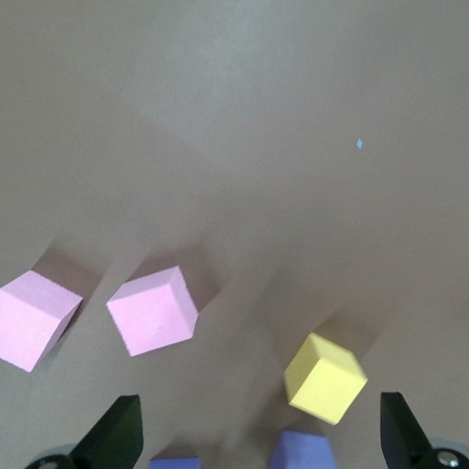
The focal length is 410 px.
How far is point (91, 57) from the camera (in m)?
0.376
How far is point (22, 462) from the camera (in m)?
0.471
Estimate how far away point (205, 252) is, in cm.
43.7
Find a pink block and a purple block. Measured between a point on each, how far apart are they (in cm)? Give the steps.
Pink block: pixel (153, 310), depth: about 38.6 cm
Purple block: pixel (302, 467), depth: about 44.8 cm
Offset in the image plane: about 23.4 cm
Depth offset = 44.8 - 38.6 = 6.2 cm
Total distance = sqrt(offset in the image plane^2 + depth offset^2) = sqrt(23.4^2 + 6.2^2) = 24.2 cm
